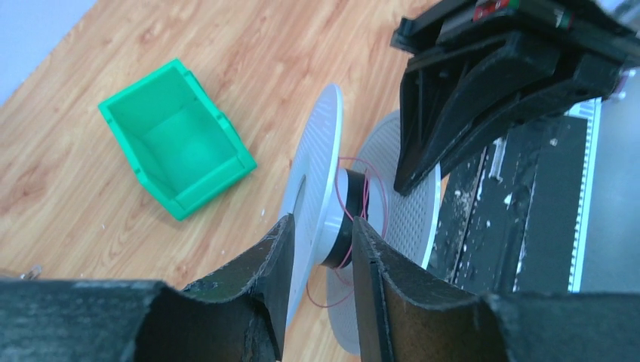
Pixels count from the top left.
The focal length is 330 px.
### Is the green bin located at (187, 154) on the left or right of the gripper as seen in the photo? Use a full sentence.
The green bin is positioned to the gripper's left.

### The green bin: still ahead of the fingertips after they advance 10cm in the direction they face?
Yes

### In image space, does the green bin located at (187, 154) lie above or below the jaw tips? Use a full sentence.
In the image, the green bin located at (187, 154) is above the jaw tips.

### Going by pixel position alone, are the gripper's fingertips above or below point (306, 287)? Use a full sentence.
In the picture, the gripper's fingertips are above point (306, 287).

